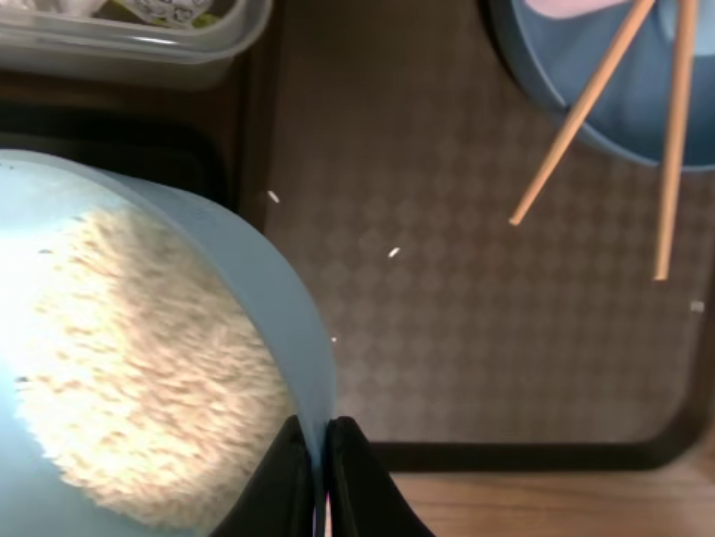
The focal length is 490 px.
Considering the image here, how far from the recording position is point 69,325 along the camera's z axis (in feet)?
0.430

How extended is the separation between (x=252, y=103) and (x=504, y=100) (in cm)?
13.2

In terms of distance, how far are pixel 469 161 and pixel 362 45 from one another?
81 millimetres

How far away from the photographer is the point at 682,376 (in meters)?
0.319

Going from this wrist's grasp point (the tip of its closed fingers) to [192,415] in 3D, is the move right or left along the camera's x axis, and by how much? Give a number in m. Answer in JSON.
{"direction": "left", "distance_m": 0.036}

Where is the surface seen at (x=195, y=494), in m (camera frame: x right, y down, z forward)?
(-0.045, 0.063, 0.131)

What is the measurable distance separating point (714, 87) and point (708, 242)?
0.090 metres

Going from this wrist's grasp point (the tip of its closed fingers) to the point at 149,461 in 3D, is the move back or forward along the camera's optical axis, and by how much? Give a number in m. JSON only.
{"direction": "forward", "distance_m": 0.037}

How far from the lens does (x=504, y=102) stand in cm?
26.2

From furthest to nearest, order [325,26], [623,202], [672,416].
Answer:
1. [672,416]
2. [623,202]
3. [325,26]

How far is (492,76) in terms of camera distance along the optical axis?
258mm

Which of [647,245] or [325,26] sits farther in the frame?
[647,245]

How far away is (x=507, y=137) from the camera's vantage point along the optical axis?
0.869 ft

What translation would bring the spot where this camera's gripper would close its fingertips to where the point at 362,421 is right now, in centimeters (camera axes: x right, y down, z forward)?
(1.2, 5.0, 17.1)

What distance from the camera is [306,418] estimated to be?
0.268 feet

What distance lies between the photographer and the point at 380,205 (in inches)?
9.91

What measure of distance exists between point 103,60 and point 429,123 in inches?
6.18

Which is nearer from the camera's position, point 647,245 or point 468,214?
point 468,214

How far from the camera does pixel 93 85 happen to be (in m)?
0.209

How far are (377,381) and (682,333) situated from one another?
0.644 feet

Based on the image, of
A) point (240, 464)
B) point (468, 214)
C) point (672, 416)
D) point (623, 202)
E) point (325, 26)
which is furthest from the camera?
point (672, 416)

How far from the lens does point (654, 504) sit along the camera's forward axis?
13.04 inches

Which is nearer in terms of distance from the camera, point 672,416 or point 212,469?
point 212,469

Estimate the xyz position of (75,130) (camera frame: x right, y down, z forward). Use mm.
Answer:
(-129, -63, 209)

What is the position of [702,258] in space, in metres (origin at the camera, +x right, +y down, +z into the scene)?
(0.207, -0.006, 0.309)

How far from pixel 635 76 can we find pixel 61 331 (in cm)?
30.2

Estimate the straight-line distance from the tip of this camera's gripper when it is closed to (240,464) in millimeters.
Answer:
45
